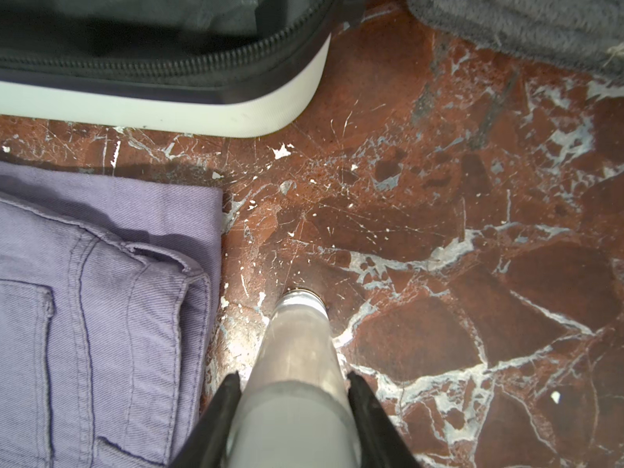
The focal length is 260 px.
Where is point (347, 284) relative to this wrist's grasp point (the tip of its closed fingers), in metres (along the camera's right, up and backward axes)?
(0.033, 0.018, -0.097)

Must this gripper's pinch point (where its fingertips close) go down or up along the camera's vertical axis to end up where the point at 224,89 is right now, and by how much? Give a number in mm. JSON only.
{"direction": "up", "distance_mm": 96}

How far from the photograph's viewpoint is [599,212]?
7.41 inches

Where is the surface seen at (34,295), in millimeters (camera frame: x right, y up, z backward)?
(-183, -38, -158)

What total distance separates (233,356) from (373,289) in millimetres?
112

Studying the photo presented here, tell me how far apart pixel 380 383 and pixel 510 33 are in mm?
219

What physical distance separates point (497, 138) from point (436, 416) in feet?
0.601

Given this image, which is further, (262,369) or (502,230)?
(502,230)

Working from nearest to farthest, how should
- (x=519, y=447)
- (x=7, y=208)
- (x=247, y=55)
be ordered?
1. (x=247, y=55)
2. (x=7, y=208)
3. (x=519, y=447)

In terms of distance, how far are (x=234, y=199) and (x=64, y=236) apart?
0.109 m

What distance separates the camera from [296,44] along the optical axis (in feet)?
0.278

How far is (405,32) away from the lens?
18.5cm

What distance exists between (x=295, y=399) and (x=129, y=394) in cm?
15.4

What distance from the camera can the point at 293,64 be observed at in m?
0.090

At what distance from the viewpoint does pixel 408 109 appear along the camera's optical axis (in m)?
0.186

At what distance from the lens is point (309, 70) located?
105 mm

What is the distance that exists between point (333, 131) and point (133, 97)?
125 millimetres

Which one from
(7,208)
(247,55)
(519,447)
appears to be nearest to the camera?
(247,55)

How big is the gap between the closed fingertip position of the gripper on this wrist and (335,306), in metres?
0.101

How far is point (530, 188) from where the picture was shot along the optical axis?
0.616 ft

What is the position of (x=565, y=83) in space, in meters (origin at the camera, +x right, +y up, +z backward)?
(0.162, 0.091, -0.186)

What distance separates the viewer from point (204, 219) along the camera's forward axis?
0.169 meters

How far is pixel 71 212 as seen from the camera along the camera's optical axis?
171mm

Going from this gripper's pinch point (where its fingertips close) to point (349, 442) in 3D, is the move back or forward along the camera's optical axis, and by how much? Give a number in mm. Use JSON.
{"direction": "back", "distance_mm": 27}

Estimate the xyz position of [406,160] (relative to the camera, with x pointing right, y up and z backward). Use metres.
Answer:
(0.064, 0.047, -0.187)

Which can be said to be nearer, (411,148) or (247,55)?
(247,55)
